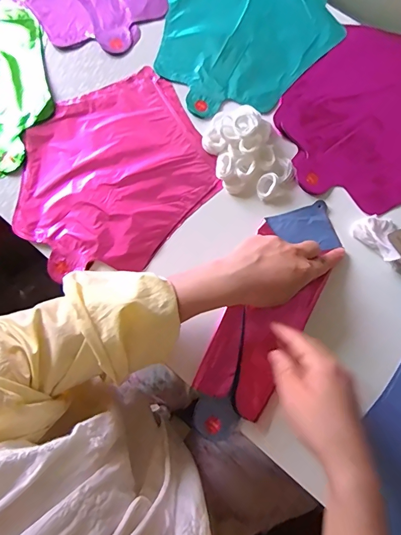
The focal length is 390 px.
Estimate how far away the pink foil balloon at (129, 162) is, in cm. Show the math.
Opposite edges: (19, 236), (198, 132)
Actual size ~ 24.5 cm
Size in pixels = sqrt((198 - 19)**2 + (236 - 132)**2) = 207 px
Distance from the camera = focal length * actual size / size in pixels = 390 * 24.5 / 207 = 46.2 cm
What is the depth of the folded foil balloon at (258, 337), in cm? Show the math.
Opposite edges: (316, 201), (213, 440)
Actual size ~ 28.0 cm
Size in pixels = sqrt((316 - 213)**2 + (440 - 201)**2) = 260 px
Distance from the camera = focal length * actual size / size in pixels = 390 * 28.0 / 260 = 42.0 cm
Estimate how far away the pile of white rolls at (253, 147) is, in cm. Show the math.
Opposite edges: (221, 111), (271, 200)
Actual size ~ 11.6 cm
Size in pixels = sqrt((271 - 221)**2 + (200 - 111)**2) = 102 px
Distance from the camera = focal length * actual size / size in pixels = 390 * 11.6 / 102 = 44.4 cm
